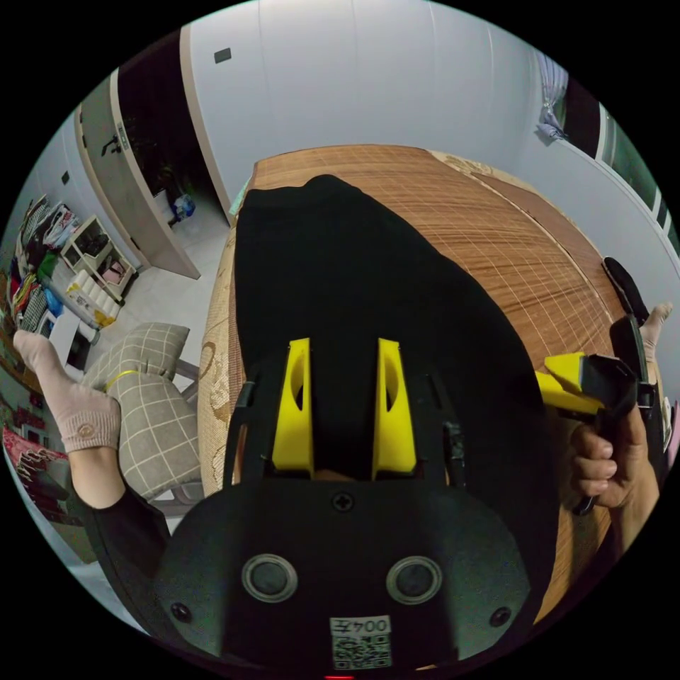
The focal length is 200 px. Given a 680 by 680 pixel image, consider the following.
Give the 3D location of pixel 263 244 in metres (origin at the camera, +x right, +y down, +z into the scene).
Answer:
(-0.115, -0.145, 0.248)

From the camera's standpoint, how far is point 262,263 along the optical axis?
9.04 inches

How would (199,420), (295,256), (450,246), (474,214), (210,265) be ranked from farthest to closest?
(210,265) → (474,214) → (450,246) → (295,256) → (199,420)

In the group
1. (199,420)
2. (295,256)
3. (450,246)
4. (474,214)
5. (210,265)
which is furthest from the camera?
(210,265)

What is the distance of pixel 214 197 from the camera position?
1877 mm

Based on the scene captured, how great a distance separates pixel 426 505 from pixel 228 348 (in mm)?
222

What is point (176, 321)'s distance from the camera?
38.16 inches

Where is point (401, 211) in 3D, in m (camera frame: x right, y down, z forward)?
(0.114, -0.270, 0.336)

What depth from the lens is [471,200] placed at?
15.42 inches

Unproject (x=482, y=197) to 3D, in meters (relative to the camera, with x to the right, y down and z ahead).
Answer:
(0.424, -0.457, 0.416)

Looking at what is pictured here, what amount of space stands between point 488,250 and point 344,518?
418 millimetres

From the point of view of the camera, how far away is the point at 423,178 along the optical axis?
0.46m

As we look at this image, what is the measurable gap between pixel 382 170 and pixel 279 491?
75.5 centimetres

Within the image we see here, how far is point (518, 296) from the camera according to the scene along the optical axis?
0.23 meters

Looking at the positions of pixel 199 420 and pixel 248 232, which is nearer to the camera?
pixel 199 420

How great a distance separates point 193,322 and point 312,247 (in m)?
1.10

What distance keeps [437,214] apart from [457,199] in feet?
0.52

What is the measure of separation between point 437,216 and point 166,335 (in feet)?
2.12

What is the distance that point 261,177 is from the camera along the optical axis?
47.8 centimetres

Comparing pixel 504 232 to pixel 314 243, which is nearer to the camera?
pixel 314 243

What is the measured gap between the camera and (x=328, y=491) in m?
0.05

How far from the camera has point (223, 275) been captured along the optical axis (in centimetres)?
26.2
